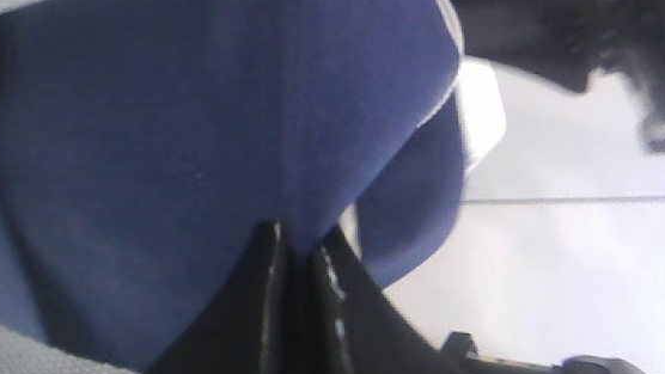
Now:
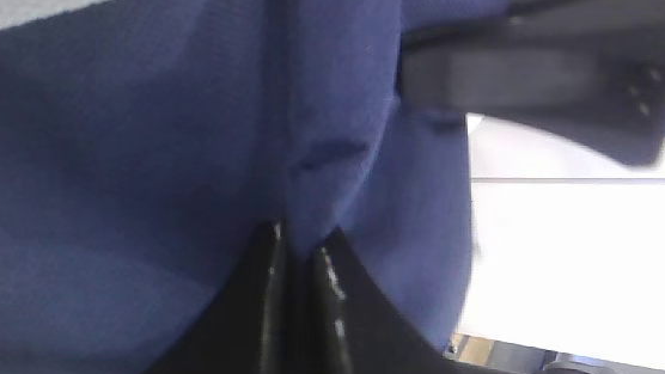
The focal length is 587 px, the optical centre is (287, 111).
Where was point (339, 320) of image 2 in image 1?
on the gripper
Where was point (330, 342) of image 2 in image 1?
on the gripper
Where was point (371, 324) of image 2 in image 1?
on the gripper
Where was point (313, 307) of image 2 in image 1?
on the gripper
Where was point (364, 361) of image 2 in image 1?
on the gripper
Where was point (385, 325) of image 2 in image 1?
on the gripper
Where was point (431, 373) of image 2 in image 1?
on the gripper
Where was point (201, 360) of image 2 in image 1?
on the gripper
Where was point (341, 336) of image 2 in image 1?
on the gripper
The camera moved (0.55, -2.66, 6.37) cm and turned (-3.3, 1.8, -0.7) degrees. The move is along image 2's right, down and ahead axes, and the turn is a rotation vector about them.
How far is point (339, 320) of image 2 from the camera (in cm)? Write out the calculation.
Match in image 1: it moves with the camera, so can't triangulate
Estimated depth ≈ 8.1 cm
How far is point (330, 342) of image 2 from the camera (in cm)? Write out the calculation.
Match in image 1: it moves with the camera, so can't triangulate
Estimated depth ≈ 7.8 cm
